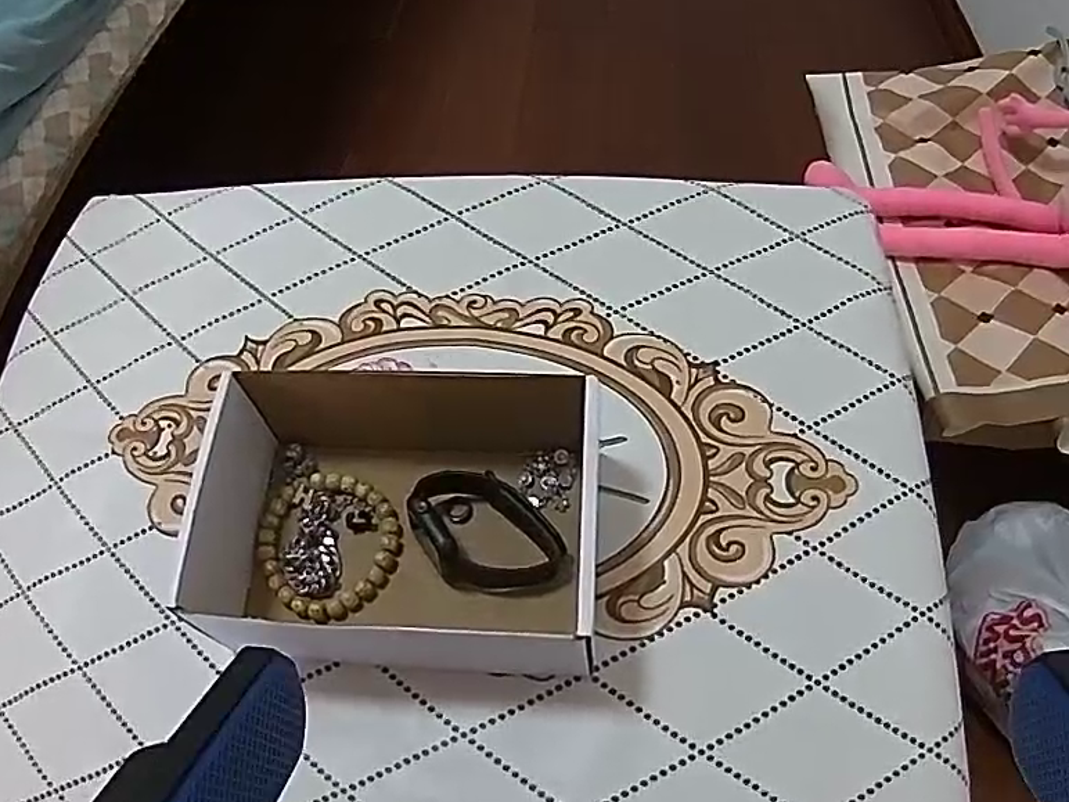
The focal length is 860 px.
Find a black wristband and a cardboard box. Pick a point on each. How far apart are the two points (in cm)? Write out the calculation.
Black wristband: at (504, 581), depth ≈ 38.2 cm
Cardboard box: at (388, 430), depth ≈ 41.0 cm
Offset across the image ≈ 9.3 cm
Depth offset = 41.0 - 38.2 = 2.8 cm
Total distance = √(offset across the image² + depth offset²) = √(9.3² + 2.8²) = 9.7 cm
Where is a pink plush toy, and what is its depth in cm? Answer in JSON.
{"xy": [981, 230], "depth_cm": 80.4}
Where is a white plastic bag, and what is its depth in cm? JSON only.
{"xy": [1035, 581], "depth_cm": 72.8}
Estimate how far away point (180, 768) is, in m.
0.079
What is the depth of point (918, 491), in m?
0.429
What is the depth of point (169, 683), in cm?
35.7
